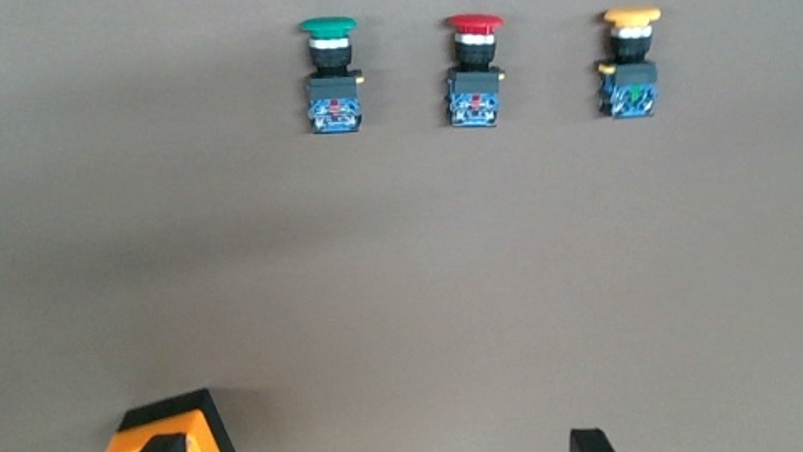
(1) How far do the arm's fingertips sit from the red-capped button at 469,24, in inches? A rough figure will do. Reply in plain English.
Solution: The red-capped button at 469,24 sits 13 in from the gripper's fingertips.
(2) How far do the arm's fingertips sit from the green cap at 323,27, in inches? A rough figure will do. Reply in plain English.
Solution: The green cap at 323,27 sits 13 in from the gripper's fingertips.
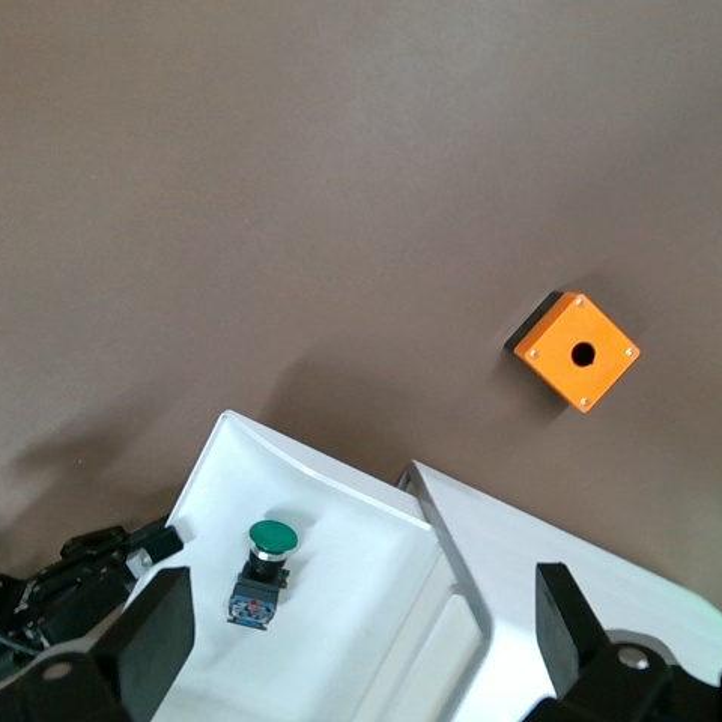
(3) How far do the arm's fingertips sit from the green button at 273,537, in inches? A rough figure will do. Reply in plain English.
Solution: The green button at 273,537 sits 12 in from the gripper's fingertips.
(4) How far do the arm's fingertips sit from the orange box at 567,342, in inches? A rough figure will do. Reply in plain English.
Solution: The orange box at 567,342 sits 14 in from the gripper's fingertips.
